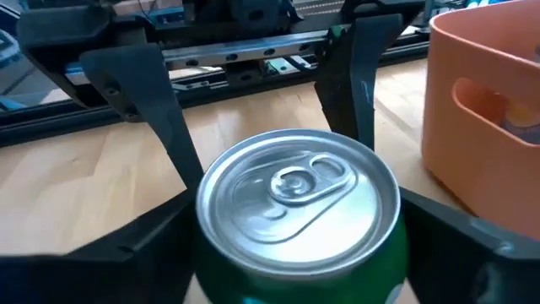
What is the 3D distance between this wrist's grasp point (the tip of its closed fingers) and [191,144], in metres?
0.05

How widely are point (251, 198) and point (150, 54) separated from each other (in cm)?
7.0

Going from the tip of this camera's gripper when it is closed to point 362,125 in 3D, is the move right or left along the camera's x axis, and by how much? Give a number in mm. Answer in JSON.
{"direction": "right", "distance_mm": 35}

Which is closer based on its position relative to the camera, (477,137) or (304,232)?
(304,232)

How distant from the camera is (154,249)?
0.07m

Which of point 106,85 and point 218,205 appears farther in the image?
point 106,85

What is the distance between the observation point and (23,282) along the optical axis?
3.7 centimetres

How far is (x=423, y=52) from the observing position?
0.45 metres

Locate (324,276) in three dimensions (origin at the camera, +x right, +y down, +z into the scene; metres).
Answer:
(0.013, 0.029, 0.064)

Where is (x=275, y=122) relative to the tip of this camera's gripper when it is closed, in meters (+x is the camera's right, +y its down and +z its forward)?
(-0.003, -0.056, 0.231)

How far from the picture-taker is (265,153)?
0.309 feet

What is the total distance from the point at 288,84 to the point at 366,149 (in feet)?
1.10

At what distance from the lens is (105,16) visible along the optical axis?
10.4 cm

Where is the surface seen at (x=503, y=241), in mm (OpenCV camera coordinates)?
(55, 21, 64)

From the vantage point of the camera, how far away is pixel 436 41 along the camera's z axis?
0.592ft

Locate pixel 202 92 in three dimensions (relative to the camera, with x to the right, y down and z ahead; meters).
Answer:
(-0.094, -0.084, 0.387)

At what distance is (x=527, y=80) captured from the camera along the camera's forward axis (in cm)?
13.1

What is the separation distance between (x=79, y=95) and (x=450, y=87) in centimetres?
21.7

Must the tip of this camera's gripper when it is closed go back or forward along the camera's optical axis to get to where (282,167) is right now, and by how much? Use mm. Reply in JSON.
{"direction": "back", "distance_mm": 20}

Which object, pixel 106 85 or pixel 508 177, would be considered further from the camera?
pixel 508 177

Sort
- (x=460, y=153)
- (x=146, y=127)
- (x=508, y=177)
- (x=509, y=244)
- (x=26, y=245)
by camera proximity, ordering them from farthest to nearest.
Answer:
(x=146, y=127) > (x=26, y=245) > (x=460, y=153) > (x=508, y=177) > (x=509, y=244)

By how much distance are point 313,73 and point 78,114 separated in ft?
1.10

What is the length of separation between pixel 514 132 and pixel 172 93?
260 mm

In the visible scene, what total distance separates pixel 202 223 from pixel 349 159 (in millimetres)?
50

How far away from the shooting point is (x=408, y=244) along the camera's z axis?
84 mm

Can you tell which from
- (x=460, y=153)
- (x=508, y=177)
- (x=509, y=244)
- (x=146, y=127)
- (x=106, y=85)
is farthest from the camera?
(x=146, y=127)

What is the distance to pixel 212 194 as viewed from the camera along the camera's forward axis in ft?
0.27
